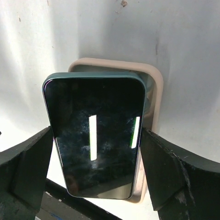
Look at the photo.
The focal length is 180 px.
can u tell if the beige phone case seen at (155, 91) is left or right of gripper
Right
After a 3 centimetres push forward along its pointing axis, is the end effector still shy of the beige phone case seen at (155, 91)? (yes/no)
No
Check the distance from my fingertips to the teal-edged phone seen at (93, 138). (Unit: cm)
0.8 centimetres
